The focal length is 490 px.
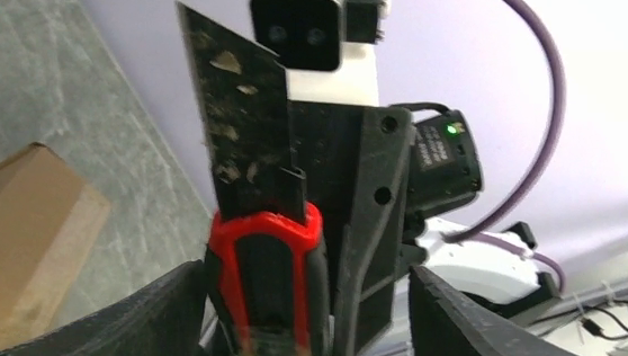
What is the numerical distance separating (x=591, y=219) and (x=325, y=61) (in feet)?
2.483

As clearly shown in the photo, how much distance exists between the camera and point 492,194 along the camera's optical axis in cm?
81.2

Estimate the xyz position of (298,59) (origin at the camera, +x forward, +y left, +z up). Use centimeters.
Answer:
(23.9, 0.7, 5.7)

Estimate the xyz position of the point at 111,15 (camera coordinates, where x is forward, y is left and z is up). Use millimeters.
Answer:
(797, 320, 257)

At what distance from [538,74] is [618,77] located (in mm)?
122

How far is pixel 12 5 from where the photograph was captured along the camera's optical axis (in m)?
0.615

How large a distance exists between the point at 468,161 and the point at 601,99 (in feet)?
1.912

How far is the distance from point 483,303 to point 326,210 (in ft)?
1.066

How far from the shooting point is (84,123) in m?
0.640

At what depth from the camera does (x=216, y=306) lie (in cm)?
13.4

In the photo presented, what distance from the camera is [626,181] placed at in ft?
2.582

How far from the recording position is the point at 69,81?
2.118 feet

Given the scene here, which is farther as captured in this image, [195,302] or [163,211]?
[163,211]

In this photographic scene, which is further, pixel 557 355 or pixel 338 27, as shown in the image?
pixel 338 27

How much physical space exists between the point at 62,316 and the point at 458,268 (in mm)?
388

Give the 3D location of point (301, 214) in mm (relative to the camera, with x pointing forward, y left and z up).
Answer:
(111, 3, -9)

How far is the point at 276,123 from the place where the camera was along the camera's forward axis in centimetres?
9.5

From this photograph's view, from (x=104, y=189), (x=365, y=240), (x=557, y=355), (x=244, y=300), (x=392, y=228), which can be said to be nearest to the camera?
(x=557, y=355)

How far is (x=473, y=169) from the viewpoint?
0.293m

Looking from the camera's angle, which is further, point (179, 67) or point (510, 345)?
point (179, 67)

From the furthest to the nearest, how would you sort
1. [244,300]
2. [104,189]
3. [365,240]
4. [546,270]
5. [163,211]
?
[163,211], [104,189], [546,270], [365,240], [244,300]

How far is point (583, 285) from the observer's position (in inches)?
33.92

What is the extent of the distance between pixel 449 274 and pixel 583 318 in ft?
1.745
